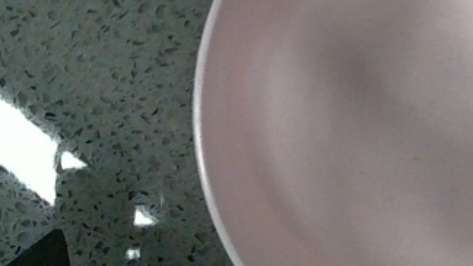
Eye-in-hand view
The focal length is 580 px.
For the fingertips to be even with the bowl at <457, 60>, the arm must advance 73 mm.
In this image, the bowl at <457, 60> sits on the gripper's right.
